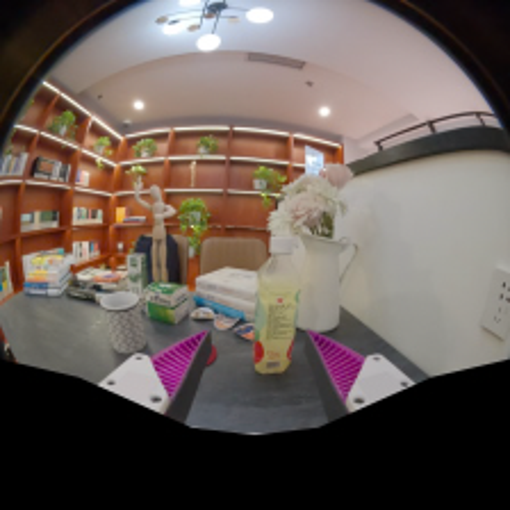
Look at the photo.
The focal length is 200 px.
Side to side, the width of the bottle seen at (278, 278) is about 5.1 centimeters.
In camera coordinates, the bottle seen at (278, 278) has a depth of 24.9 centimeters.
